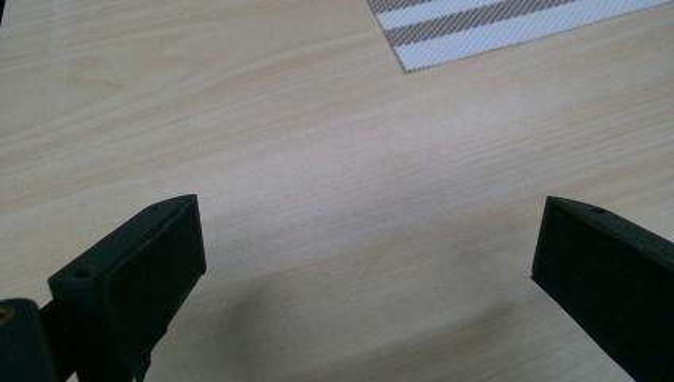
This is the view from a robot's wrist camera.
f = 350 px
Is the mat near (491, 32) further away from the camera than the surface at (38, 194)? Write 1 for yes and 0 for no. 1
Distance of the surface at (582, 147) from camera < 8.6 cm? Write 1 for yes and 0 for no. 0
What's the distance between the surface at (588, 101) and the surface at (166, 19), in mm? From the surface at (588, 101) to the surface at (166, 19) it is 191 mm.
